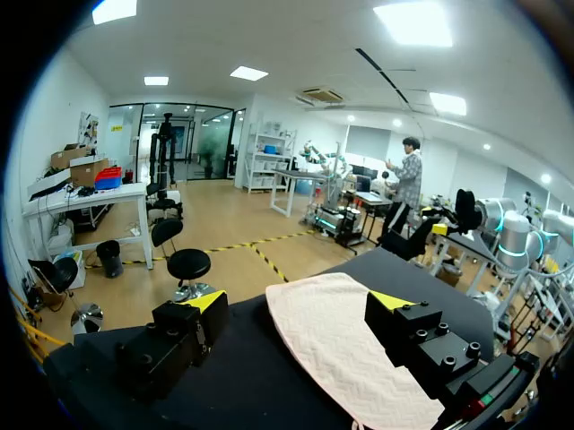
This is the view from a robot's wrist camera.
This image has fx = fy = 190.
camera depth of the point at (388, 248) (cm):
168.5
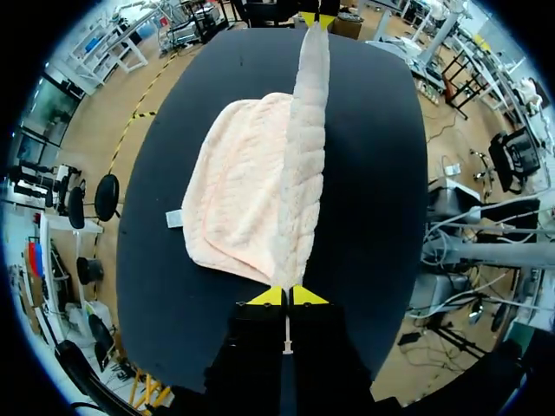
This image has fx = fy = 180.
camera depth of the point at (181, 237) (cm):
30.7
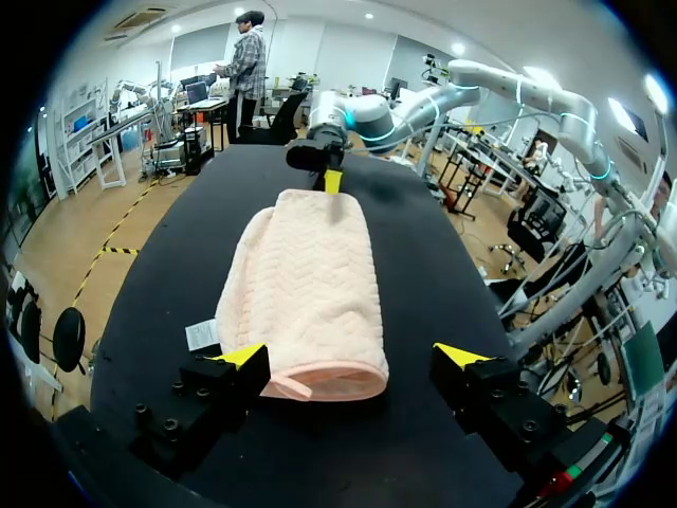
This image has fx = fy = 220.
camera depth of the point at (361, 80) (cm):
288.7
